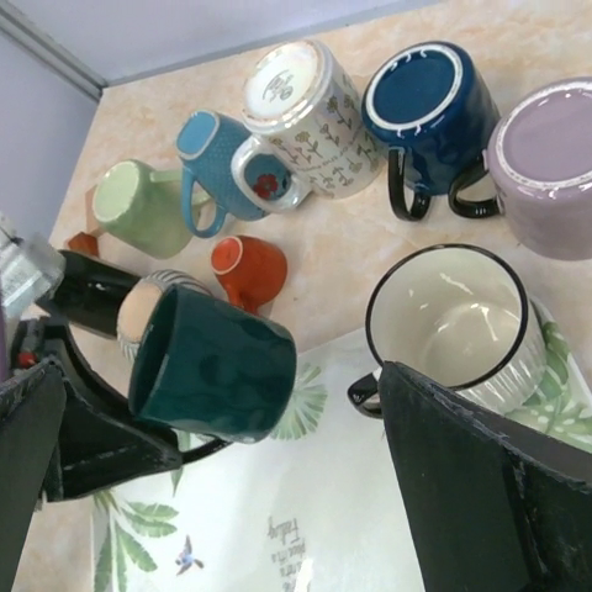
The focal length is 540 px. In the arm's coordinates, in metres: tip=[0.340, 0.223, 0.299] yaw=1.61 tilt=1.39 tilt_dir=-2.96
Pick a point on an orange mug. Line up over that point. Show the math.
Orange mug: at (250, 265)
Where the gripper would land: (475, 487)
Error right in the picture: about -0.143 m
Error up in the picture: about 0.197 m
Picture right, in the arm's axes = (cos(yaw), sin(yaw)) = (cos(1.61), sin(1.61)) = (-0.039, 0.999)
Picture up, in the arm's axes = (-sin(yaw), cos(yaw)) = (-0.999, -0.039)
Move = error right * picture right + error up * picture up = -0.143 * (-0.039, 0.999) + 0.197 * (-0.999, -0.039) = (-0.191, -0.151) m
New position = tip + move = (0.340, 0.223) + (-0.191, -0.151) = (0.149, 0.072) m
Length of the move = sqrt((-0.191)^2 + (-0.151)^2) = 0.243 m
Already lined up (within 0.02 m)? 0.243 >= 0.02, so no
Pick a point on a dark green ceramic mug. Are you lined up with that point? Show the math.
Dark green ceramic mug: at (213, 366)
Where the gripper would land: (475, 487)
Error right in the picture: about -0.093 m
Error up in the picture: about 0.056 m
Picture right, in the arm's axes = (cos(yaw), sin(yaw)) = (cos(1.61), sin(1.61)) = (-0.039, 0.999)
Picture up, in the arm's axes = (-sin(yaw), cos(yaw)) = (-0.999, -0.039)
Move = error right * picture right + error up * picture up = -0.093 * (-0.039, 0.999) + 0.056 * (-0.999, -0.039) = (-0.052, -0.095) m
New position = tip + move = (0.340, 0.223) + (-0.052, -0.095) = (0.288, 0.128) m
Length of the move = sqrt((-0.052)^2 + (-0.095)^2) = 0.108 m
Lined up (within 0.02 m)? 0.108 >= 0.02, so no
